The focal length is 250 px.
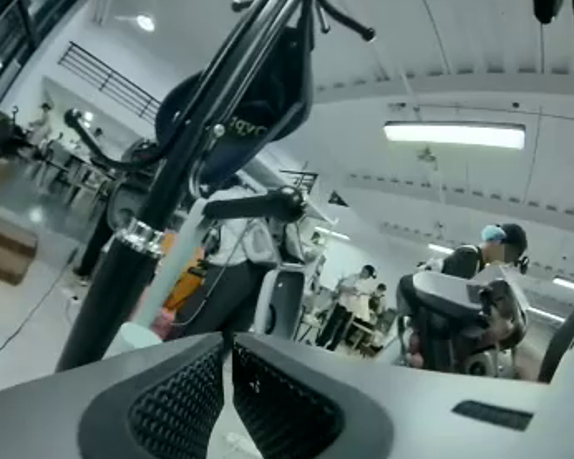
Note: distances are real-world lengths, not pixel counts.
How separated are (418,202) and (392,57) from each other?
2.548 m

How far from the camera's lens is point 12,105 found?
2.988 metres

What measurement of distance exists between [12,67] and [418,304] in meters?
7.037

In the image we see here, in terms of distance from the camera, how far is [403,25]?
1498 millimetres

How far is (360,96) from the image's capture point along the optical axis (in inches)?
89.30

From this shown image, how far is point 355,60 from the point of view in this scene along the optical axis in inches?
79.25

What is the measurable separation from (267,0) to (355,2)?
1923 millimetres

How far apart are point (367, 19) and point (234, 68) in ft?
6.825

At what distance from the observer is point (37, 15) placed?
234.4cm

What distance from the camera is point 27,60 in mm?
2961

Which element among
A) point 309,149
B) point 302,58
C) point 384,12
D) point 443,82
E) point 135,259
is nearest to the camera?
point 135,259

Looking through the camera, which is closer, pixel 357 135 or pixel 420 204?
pixel 357 135

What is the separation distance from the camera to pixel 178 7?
6.178ft

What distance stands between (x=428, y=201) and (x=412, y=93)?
6.849 ft

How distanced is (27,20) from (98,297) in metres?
6.075

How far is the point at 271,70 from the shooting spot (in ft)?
0.930

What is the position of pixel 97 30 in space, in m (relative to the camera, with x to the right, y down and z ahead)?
(-4.932, -5.550, 4.331)

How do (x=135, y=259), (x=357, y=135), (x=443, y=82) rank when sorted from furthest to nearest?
(x=357, y=135)
(x=443, y=82)
(x=135, y=259)

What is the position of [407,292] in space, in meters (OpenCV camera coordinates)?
(0.110, 0.057, 0.226)

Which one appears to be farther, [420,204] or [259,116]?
[420,204]

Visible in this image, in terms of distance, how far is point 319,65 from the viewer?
2248 mm

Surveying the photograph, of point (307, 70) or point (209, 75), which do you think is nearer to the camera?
point (209, 75)

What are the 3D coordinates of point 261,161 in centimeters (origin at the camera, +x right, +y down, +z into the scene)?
(-24.0, -67.3, 241.4)
